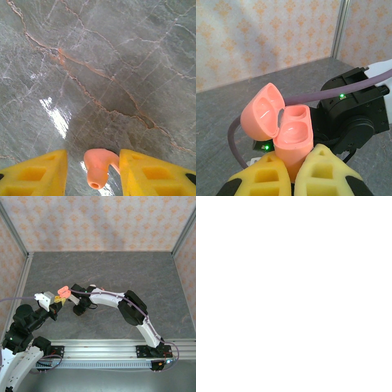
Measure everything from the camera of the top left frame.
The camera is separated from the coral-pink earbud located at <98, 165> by 3.6 inches.
